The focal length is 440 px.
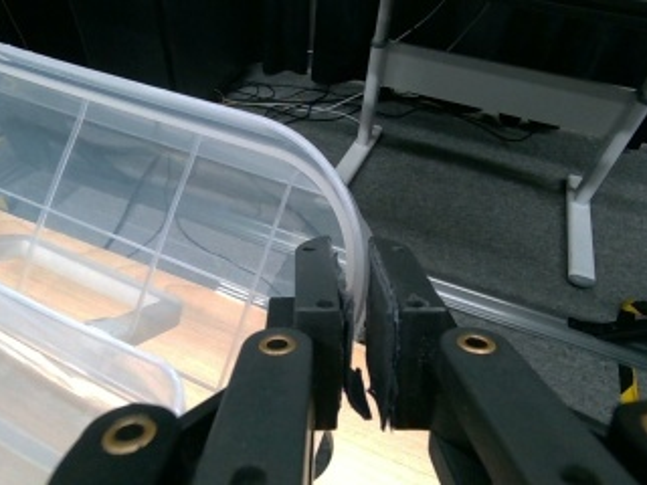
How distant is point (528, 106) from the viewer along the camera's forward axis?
137.6cm

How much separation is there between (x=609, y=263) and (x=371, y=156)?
2.735 feet

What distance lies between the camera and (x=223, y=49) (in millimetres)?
1628

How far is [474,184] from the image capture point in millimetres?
1547

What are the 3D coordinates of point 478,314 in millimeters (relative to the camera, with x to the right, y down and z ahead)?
(397, 185, 1137)

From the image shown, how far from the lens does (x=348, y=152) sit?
156.1 centimetres

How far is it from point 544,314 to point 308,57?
54.54 inches

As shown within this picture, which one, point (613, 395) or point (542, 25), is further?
point (542, 25)

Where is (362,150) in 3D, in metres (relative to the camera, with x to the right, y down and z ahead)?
(0.140, -0.329, 1.576)

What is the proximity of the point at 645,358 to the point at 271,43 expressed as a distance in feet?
5.60

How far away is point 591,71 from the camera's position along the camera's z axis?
1.56 m

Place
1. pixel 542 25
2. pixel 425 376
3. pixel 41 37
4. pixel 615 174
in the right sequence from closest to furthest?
pixel 425 376, pixel 41 37, pixel 542 25, pixel 615 174

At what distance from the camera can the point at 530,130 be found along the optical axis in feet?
5.92

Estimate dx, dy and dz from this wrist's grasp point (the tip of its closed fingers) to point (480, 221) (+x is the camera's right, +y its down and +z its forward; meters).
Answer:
(0.495, -0.077, 1.306)

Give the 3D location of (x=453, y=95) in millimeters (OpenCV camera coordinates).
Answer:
(424, -478, 1439)

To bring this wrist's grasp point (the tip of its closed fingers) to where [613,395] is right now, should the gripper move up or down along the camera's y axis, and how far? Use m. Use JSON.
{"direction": "down", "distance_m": 0.351}

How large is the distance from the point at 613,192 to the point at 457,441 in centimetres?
181.6

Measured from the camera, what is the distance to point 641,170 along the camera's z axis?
1673 millimetres

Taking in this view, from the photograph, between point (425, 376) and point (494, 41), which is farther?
point (494, 41)

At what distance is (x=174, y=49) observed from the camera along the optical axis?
4.369ft

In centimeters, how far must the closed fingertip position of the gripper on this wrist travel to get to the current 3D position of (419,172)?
152.3

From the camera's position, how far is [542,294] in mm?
1232

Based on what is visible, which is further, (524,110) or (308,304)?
(524,110)

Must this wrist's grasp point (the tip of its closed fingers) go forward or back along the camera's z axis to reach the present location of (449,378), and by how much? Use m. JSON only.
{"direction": "back", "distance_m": 0.045}

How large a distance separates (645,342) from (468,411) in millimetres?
1343

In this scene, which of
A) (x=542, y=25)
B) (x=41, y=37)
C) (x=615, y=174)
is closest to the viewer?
(x=41, y=37)

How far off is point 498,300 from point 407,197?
0.46 m
